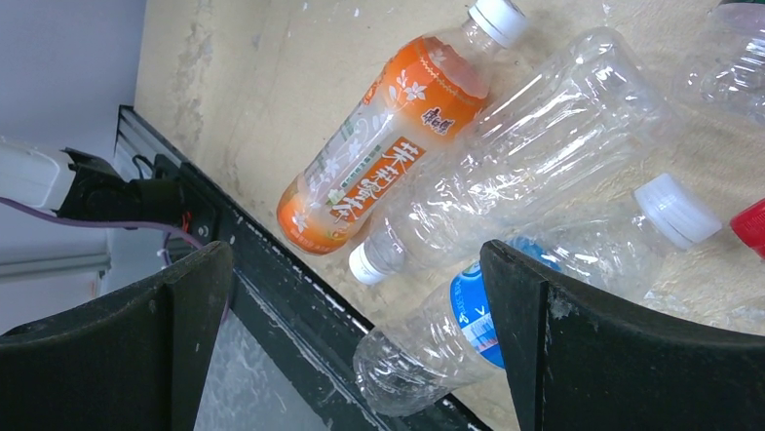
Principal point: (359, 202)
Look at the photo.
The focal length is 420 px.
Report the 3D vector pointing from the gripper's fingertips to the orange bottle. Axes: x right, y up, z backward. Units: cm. [4.0, 7.6, -8.5]
